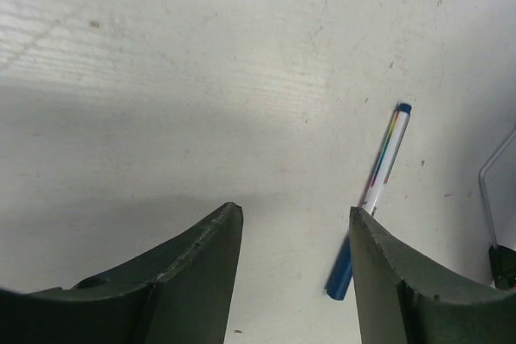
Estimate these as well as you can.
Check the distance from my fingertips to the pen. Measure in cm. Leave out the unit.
12.0
